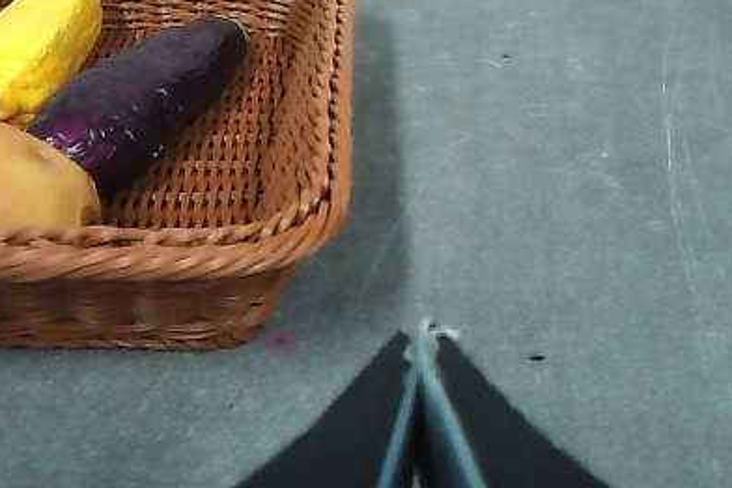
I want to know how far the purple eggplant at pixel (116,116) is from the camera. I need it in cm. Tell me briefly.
31.5 cm, roughly.

